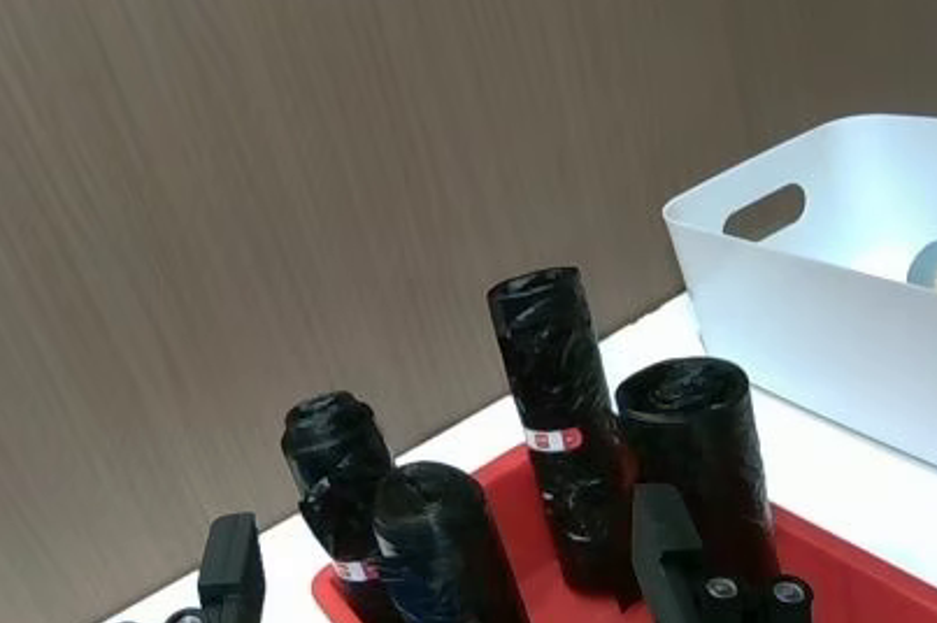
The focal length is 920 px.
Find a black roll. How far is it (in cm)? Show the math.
Position in the image: (447, 573)
Opposite edges: (402, 616), (512, 578)
Span in pixels = √((512 − 402)² + (616 − 578)²) = 116 px
True span ≈ 4.1 cm
Distance from the camera = focal length × true span ÷ span in pixels = 920 × 4.1 ÷ 116 = 32.5 cm
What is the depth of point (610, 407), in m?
0.451
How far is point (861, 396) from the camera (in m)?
0.498
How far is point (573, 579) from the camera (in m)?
0.455
